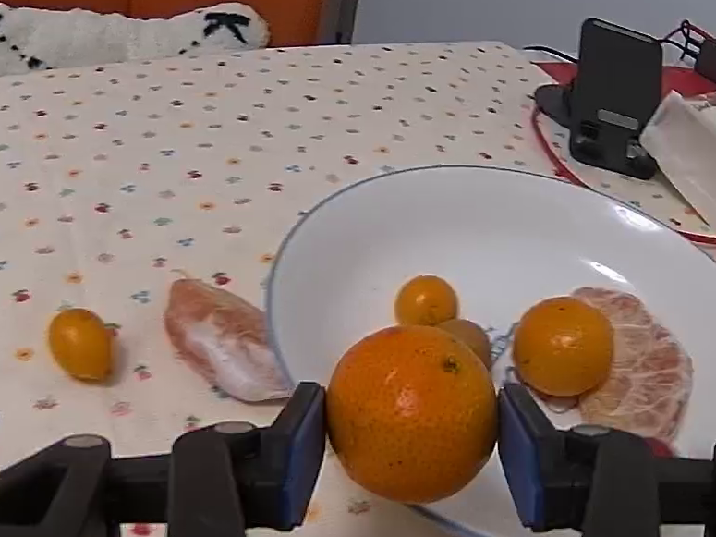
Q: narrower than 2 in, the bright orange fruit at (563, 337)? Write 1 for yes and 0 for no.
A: 1
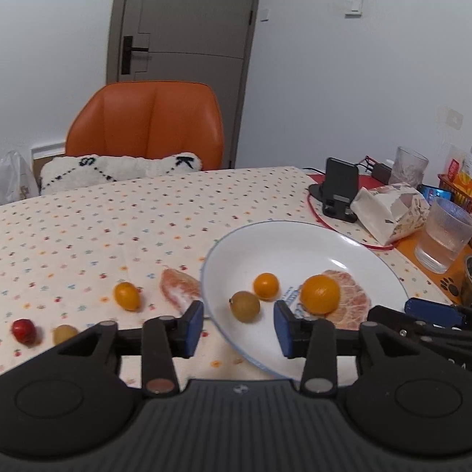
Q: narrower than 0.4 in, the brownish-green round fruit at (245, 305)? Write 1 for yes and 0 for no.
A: 0
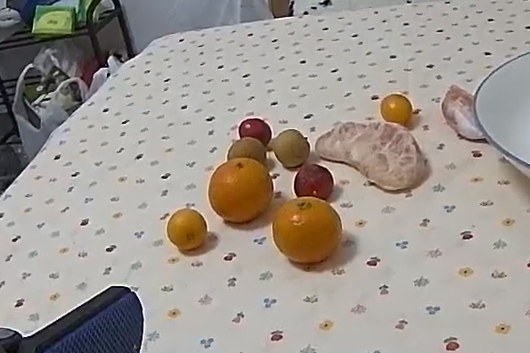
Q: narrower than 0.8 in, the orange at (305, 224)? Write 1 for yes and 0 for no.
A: 0
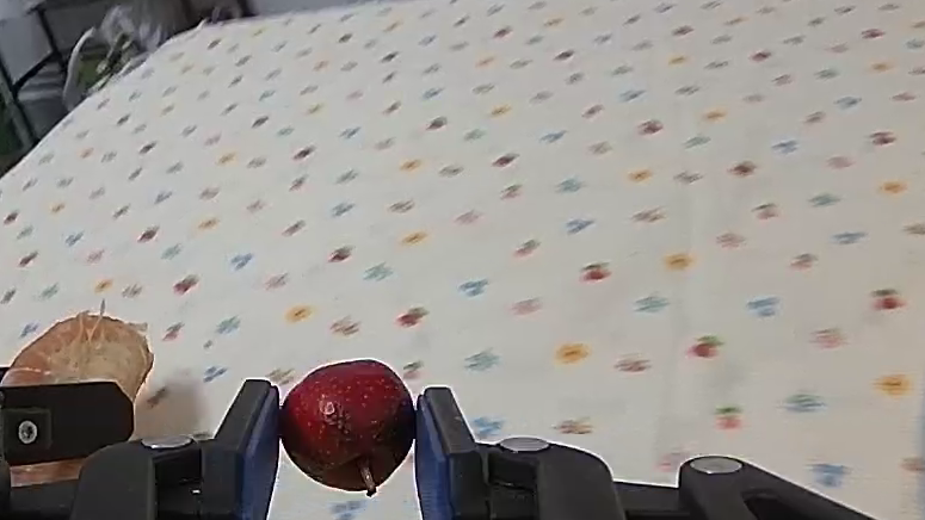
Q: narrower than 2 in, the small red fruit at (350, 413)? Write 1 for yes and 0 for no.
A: 1
